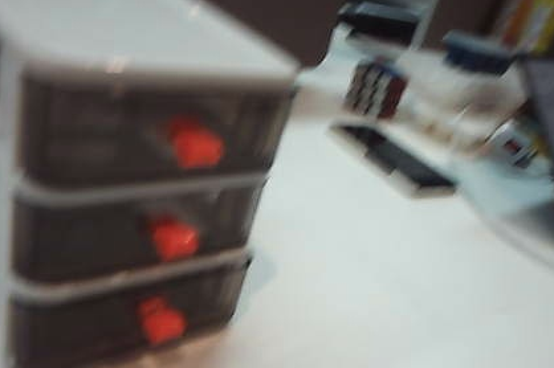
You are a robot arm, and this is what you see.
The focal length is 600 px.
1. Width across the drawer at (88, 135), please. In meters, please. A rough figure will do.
0.04 meters.
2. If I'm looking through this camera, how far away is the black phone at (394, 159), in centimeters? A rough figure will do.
69 centimeters.
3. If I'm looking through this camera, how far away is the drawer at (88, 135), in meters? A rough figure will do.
0.25 meters.
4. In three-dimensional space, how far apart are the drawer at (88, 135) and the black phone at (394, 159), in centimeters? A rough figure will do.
48 centimeters.
